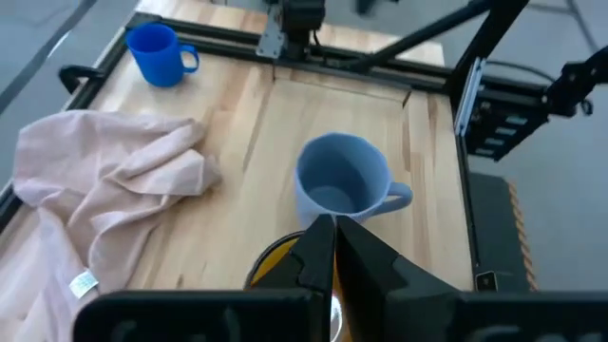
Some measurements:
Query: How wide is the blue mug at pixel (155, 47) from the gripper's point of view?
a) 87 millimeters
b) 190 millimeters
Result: a)
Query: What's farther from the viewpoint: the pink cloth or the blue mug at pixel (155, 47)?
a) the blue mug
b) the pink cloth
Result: a)
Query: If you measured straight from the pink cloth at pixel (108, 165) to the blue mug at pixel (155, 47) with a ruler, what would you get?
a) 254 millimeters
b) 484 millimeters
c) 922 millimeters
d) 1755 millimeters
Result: a)
